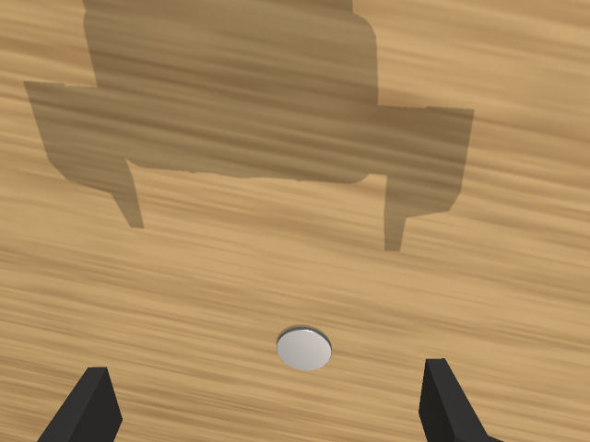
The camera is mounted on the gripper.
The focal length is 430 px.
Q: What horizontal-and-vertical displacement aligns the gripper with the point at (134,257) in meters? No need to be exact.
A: left: 0.05 and up: 0.01
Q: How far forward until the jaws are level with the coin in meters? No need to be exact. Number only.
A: 0.05
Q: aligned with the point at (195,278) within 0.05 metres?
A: yes
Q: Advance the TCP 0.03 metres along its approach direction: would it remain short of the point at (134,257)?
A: yes
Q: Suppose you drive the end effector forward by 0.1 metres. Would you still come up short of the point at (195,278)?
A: no
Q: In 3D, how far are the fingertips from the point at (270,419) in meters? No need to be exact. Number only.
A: 0.10
